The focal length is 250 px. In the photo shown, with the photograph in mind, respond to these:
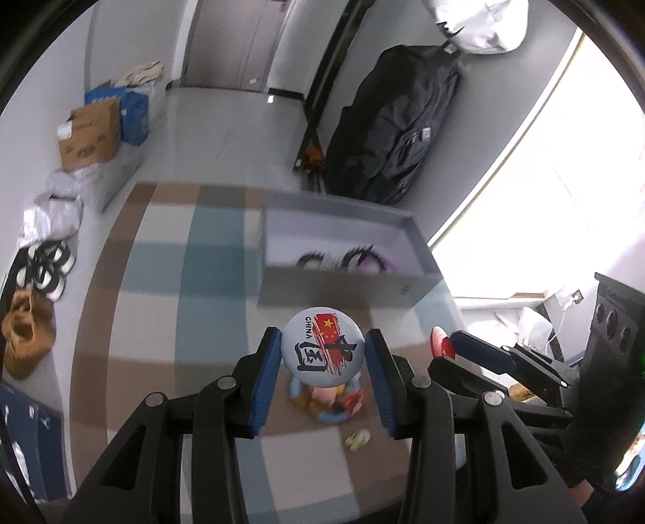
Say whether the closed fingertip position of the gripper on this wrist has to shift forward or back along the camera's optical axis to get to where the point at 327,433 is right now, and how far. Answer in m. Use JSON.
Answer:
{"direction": "forward", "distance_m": 0.041}

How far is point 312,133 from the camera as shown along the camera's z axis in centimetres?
99.9

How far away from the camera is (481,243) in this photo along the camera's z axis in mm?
538

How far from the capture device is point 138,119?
773 mm

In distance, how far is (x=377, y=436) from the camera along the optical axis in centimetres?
17.9

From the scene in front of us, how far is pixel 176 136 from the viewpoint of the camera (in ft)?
3.429

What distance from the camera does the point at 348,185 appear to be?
0.559m

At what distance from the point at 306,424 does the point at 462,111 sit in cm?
58.3

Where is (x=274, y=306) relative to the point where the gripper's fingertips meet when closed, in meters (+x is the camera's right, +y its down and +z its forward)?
(-0.043, -0.006, 0.094)

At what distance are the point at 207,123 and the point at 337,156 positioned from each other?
1.182 m

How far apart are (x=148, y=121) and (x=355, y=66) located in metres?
1.099

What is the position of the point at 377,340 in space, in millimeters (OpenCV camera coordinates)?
(24, 29, 105)

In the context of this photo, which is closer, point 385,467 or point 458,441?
point 385,467

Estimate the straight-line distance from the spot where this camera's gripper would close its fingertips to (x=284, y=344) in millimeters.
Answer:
24

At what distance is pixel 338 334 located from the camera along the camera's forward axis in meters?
0.118

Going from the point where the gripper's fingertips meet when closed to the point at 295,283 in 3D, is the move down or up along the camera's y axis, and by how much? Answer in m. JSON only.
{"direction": "up", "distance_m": 0.028}

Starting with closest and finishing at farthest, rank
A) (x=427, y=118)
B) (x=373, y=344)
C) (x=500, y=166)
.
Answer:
1. (x=373, y=344)
2. (x=500, y=166)
3. (x=427, y=118)

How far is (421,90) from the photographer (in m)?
0.337

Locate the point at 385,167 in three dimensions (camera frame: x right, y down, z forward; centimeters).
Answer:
(13.6, -23.1, 48.4)

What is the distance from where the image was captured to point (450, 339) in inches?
6.48

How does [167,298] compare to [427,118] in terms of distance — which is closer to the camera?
[167,298]

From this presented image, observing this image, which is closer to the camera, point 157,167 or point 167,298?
point 167,298

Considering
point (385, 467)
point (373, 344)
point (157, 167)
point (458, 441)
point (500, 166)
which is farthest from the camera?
point (157, 167)

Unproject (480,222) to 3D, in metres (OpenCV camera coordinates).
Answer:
(0.355, -0.117, 0.466)

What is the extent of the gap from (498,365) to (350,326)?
12.4cm

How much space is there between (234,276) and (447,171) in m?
0.462

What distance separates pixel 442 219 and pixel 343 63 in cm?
110.9
